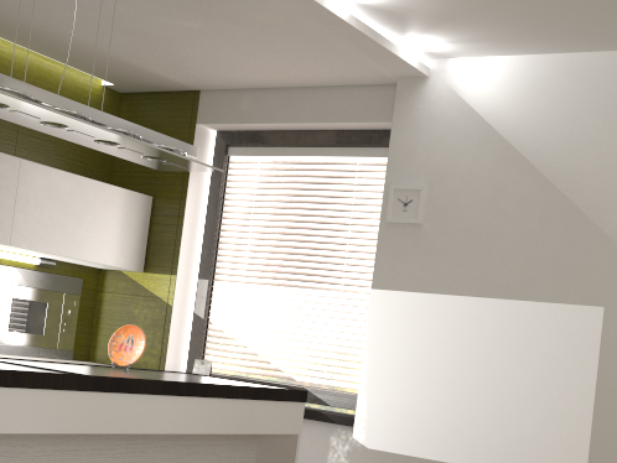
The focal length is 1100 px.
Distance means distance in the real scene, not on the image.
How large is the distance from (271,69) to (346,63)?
1.45ft

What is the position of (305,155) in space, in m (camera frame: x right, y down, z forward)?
(-0.02, -0.40, 5.97)

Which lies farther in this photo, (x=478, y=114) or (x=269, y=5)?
(x=478, y=114)

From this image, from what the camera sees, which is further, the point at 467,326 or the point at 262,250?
the point at 262,250

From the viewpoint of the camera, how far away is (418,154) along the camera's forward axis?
532cm

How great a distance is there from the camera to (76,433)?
12.5 feet

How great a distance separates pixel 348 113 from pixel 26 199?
1.67m

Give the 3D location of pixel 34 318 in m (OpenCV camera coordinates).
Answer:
(-1.49, 0.47, 5.85)

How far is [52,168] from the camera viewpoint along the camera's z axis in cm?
548

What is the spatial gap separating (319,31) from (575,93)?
116 centimetres

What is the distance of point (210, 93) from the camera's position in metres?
6.13

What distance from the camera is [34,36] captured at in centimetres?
537

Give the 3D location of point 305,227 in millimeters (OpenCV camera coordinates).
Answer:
(-19, -21, 5922)

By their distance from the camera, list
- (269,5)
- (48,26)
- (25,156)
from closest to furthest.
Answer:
(269,5) → (48,26) → (25,156)

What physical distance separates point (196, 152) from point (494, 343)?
63.1 inches

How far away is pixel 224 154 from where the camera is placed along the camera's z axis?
6205 mm

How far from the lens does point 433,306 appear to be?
5159 mm

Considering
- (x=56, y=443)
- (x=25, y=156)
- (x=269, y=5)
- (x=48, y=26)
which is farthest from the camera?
(x=25, y=156)

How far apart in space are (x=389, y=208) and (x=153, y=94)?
5.76 feet

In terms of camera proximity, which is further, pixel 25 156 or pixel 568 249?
pixel 25 156

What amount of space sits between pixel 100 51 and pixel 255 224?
127 cm

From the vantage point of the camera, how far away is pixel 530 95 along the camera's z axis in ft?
16.7

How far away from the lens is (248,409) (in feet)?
14.5
